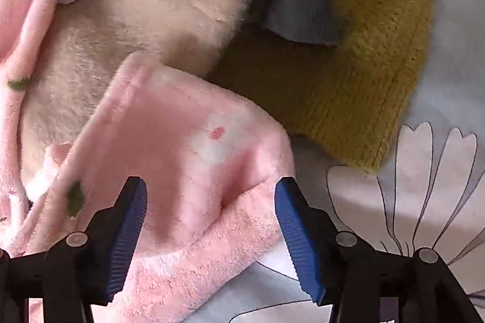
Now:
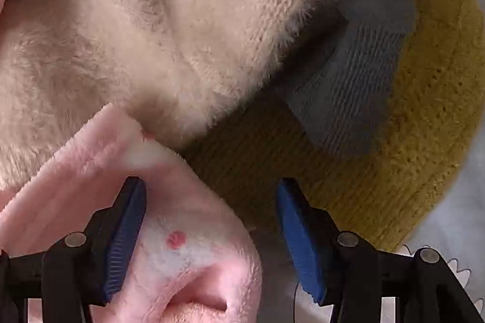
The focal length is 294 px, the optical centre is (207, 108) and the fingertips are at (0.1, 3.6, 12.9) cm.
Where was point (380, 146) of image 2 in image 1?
[353, 51]
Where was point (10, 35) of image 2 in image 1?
[61, 34]
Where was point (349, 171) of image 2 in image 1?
[336, 74]
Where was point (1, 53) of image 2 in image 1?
[55, 49]
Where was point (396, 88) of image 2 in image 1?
[355, 10]
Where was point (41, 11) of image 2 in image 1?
[84, 11]
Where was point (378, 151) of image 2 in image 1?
[353, 54]
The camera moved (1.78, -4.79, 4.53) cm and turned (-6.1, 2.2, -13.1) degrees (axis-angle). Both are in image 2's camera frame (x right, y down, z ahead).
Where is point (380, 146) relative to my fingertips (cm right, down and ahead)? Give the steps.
Same point in image 1: (353, 51)
Lens distortion: too large to triangulate
Estimated depth ≈ 13.5 cm
Right of the camera ≈ 9.1 cm
Down from the camera ≈ 2.0 cm
From the fingertips = (right, down, depth) − fingertips = (9.1, 2.0, 13.5) − (0.1, 3.6, 12.9) = (9.0, -1.6, 0.6) cm
Between the fingers? no
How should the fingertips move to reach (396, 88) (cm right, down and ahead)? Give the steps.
Same point in image 1: (355, 10)
Lens distortion: too large to triangulate
Estimated depth ≈ 13.8 cm
Right of the camera ≈ 10.5 cm
Down from the camera ≈ -1.1 cm
From the fingertips = (right, down, depth) − fingertips = (10.5, -1.1, 13.8) − (0.1, 3.6, 12.9) = (10.4, -4.7, 0.9) cm
Between the fingers? no
